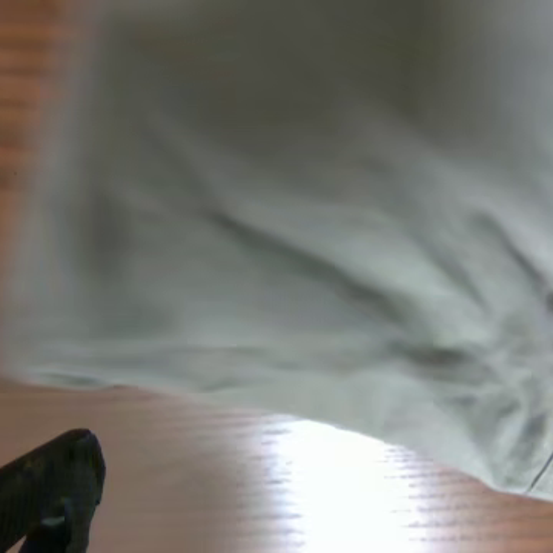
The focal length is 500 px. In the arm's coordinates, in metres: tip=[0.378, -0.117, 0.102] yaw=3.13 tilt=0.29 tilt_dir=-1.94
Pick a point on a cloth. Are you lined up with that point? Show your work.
Cloth: pixel (398, 214)
Spot straight below the gripper: (307, 309)
Offset right in the image ≈ 0.037 m
Offset up in the image ≈ 0.038 m
Image right, in the arm's axes = (cos(yaw), sin(yaw)) = (cos(3.13), sin(3.13)) = (-1.000, 0.012)
Image up, in the arm's axes = (-sin(yaw), cos(yaw)) = (-0.012, -1.000)
Move = offset right × image right + offset up × image up = 0.037 × (-1.000, 0.012) + 0.038 × (-0.012, -1.000) = (-0.037, -0.038) m
New position = tip + move = (0.378, -0.117) + (-0.037, -0.038) = (0.341, -0.155) m
Distance to move = √((-0.037)² + (-0.038)²) = 0.053 m
Lined up (within 0.02 m)? 0.053 ≥ 0.02, so no
